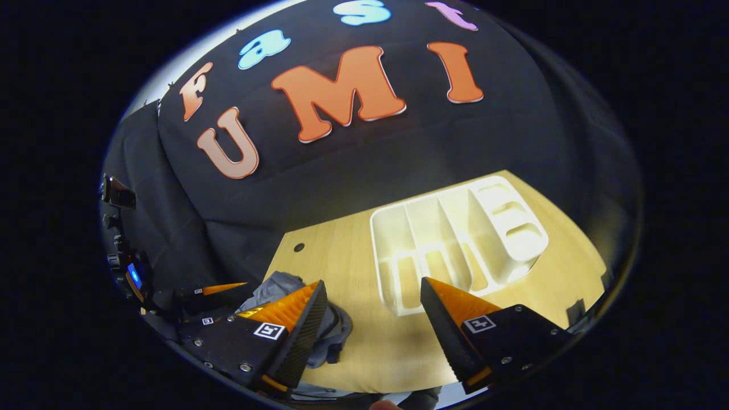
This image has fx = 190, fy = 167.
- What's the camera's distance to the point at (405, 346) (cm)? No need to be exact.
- 28 cm
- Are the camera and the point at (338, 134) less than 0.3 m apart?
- no
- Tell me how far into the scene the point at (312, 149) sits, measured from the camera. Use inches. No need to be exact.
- 23 in
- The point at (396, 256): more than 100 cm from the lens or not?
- no
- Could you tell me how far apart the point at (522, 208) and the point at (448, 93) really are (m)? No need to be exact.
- 0.45 m
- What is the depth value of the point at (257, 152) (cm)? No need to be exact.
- 56 cm
